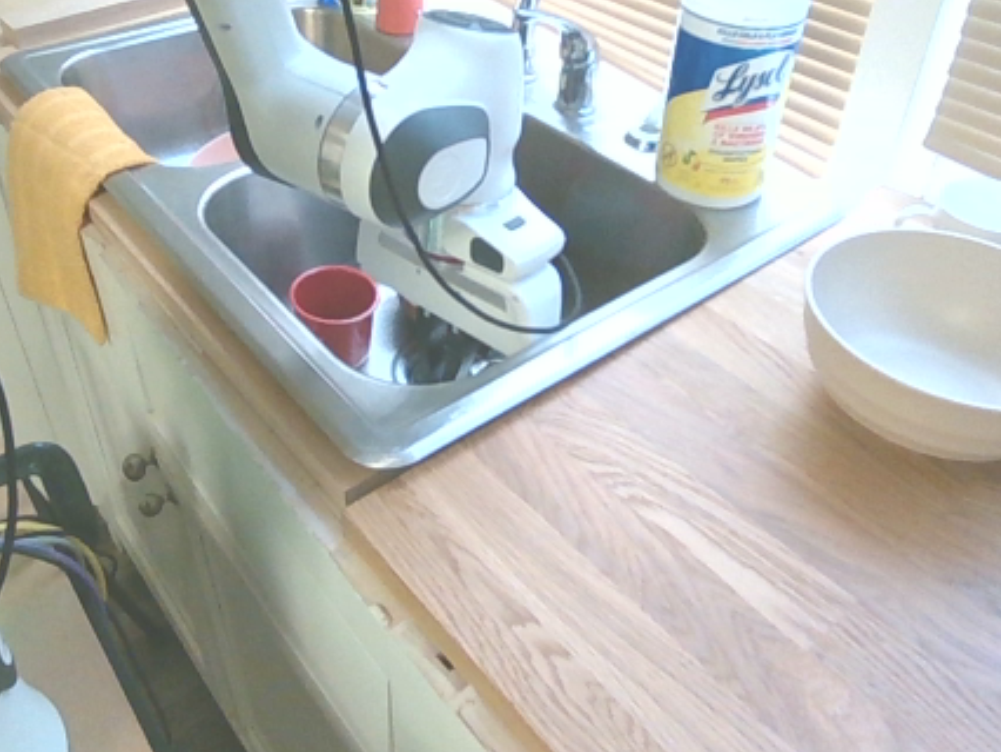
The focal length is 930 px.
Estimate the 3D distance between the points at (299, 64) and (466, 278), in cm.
21.3
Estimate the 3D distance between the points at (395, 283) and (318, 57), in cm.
22.4
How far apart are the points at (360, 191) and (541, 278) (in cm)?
17.5
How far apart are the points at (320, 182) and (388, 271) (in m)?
0.193
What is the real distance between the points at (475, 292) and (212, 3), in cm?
30.0
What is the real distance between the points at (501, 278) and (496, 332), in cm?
5.7
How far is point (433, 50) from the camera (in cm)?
61.8
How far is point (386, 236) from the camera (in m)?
0.787
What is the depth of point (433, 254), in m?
0.728
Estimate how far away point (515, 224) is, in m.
0.695
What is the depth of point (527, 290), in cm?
68.7
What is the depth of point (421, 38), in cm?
62.7
